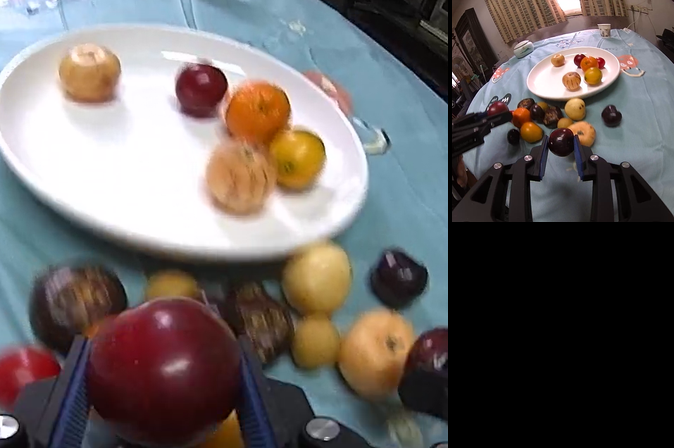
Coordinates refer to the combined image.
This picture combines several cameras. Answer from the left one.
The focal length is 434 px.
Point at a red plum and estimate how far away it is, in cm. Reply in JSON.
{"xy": [165, 370], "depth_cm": 9.3}
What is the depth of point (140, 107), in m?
0.31
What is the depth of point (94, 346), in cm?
10.5
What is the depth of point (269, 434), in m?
0.08
